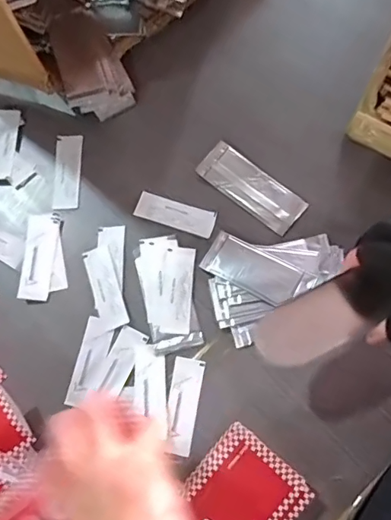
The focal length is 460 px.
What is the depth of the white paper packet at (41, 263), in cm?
50.8
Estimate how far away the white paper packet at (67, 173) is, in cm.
53.8
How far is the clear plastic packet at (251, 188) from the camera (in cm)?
51.3
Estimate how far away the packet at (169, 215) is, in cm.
51.1
